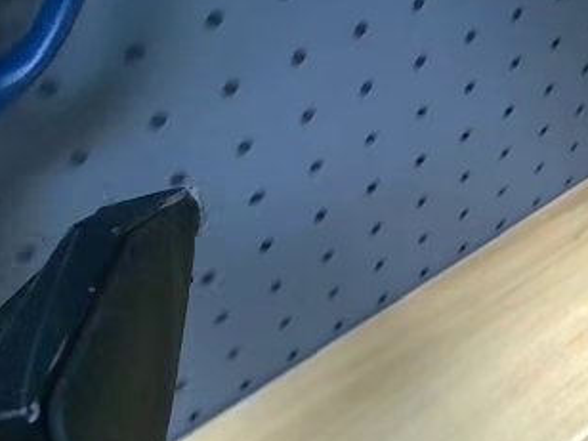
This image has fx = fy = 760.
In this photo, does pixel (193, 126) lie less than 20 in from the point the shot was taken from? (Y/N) Y
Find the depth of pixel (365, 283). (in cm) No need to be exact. approx. 33 cm
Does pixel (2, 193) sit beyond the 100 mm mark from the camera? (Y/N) Y
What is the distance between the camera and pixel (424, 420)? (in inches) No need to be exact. approx. 12 in
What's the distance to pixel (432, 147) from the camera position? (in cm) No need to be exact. approx. 30 cm
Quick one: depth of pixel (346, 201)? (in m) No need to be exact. approx. 0.29 m
